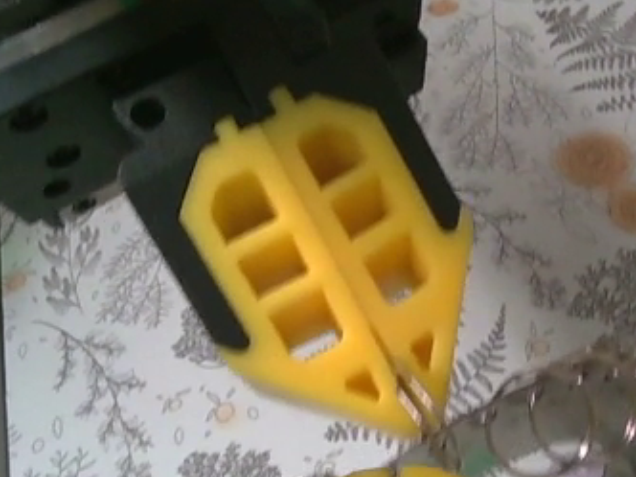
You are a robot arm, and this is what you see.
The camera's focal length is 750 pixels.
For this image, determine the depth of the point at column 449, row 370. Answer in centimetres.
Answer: Around 13.6 centimetres.
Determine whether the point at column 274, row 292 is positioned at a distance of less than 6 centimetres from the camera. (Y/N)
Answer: N.
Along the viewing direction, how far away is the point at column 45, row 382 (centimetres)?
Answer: 38.4 centimetres.
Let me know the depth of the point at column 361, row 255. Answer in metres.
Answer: About 0.134 metres.
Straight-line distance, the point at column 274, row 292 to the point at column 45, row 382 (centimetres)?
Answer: Approximately 28.8 centimetres.
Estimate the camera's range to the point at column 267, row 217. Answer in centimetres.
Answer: Its depth is about 14.2 centimetres.
